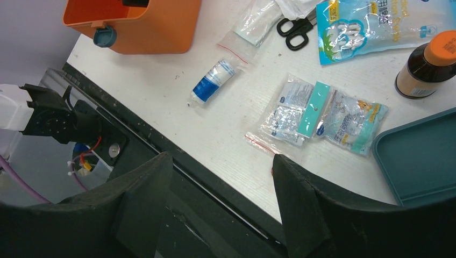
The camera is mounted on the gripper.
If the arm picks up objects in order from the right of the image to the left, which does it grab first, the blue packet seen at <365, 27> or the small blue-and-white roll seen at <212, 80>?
the blue packet
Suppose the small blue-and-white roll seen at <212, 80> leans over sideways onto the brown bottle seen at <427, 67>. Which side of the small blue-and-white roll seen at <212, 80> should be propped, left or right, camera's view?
right
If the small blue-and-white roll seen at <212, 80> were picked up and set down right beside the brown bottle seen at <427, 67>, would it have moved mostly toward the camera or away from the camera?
toward the camera
